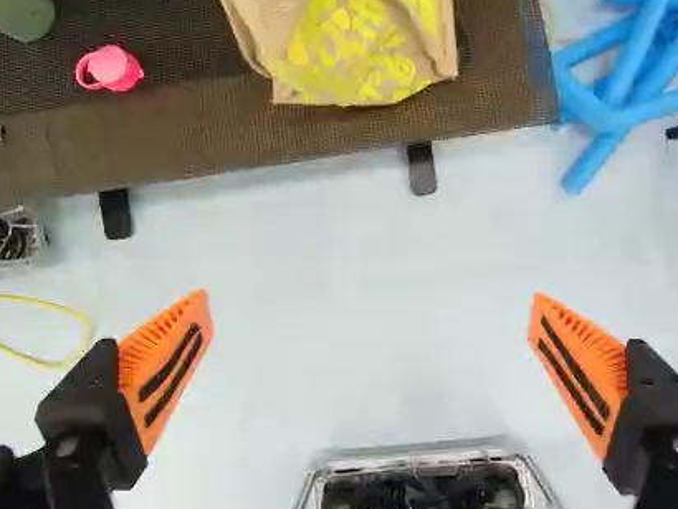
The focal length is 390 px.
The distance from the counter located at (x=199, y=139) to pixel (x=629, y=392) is 48 cm.
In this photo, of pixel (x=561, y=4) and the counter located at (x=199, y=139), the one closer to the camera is the counter located at (x=199, y=139).
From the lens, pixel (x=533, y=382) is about 105 cm away.
